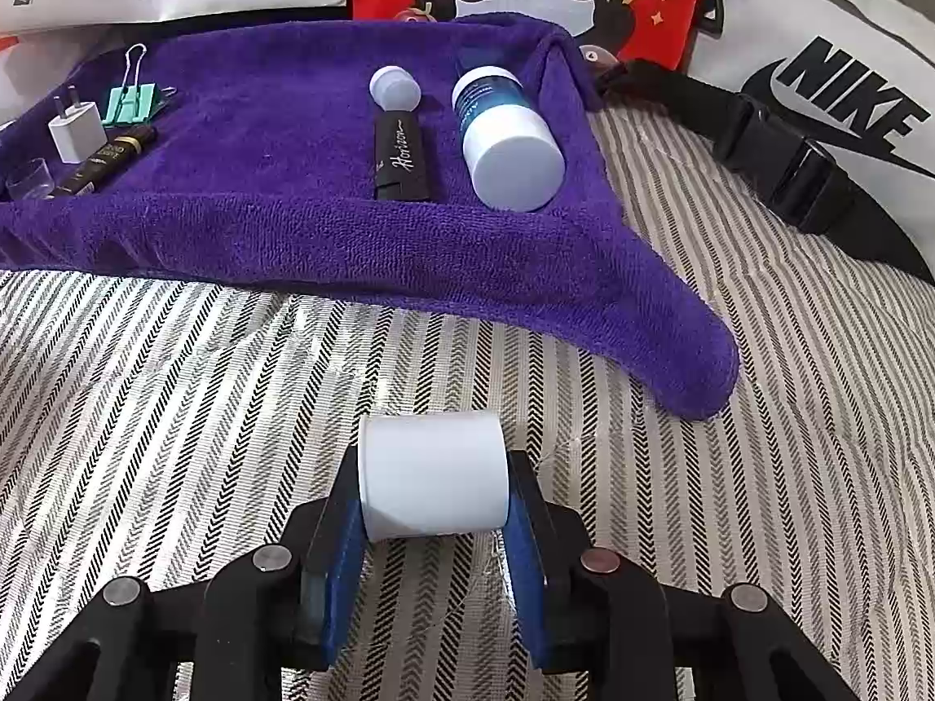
* **foreground pick, the white cylinder at column 432, row 475 vs the purple towel at column 296, row 126:** white cylinder
* **the white cylinder at column 432, row 475 breadth (inches):** 1.2
